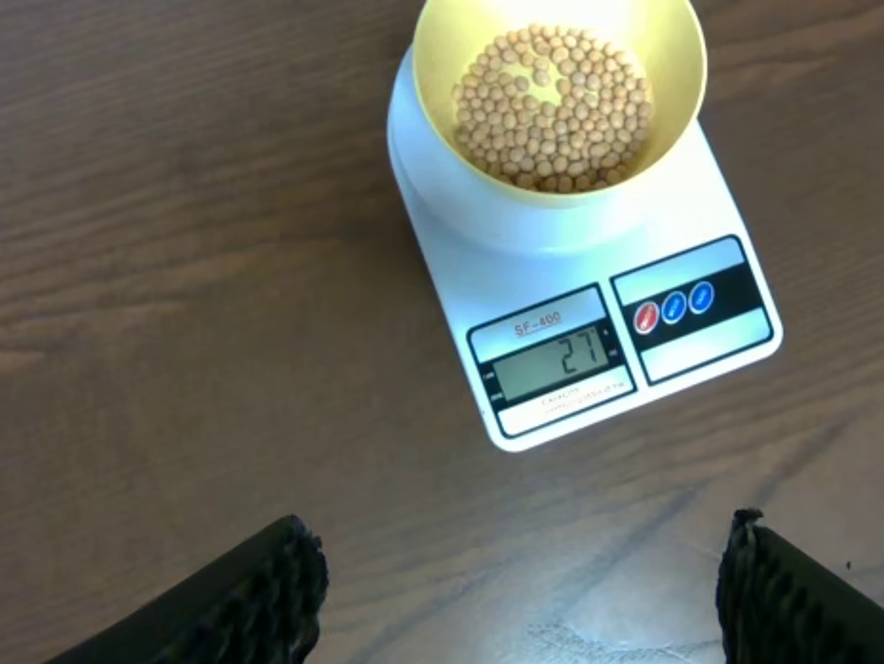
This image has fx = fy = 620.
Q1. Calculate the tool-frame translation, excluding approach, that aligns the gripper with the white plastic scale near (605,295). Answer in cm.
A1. To center the white plastic scale near (605,295) on the tool axis, the gripper moves 3.7 centimeters right and 3.8 centimeters down.

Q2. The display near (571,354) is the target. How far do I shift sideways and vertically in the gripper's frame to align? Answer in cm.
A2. The sideways and vertical offset from the gripper's axis to the display near (571,354) is 2.1 centimeters right and 6.2 centimeters down.

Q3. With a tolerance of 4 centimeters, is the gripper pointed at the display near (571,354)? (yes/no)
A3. No.

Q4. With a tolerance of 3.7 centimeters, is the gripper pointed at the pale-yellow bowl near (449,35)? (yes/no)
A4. No.

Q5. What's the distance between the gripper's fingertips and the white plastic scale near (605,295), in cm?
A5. The gap between the jaw tips and the white plastic scale near (605,295) is about 21.1 centimeters.

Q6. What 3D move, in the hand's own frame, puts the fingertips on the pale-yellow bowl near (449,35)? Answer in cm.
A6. The TCP reaches the pale-yellow bowl near (449,35) after a tool-frame translation of 3.3 centimeters left, 7.4 centimeters up and 22.0 centimeters forward.

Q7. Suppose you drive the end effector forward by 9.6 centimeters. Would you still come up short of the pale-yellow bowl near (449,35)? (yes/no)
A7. Yes.

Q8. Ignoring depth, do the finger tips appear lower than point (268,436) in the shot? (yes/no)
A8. Yes.

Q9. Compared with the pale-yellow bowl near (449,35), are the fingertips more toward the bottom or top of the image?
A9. The fingertips are closer to the bottom edge than the pale-yellow bowl near (449,35).

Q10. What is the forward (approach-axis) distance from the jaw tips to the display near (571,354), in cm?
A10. The forward offset of the display near (571,354) from the gripper's fingertips along the gripper's axis is 19.1 centimeters.

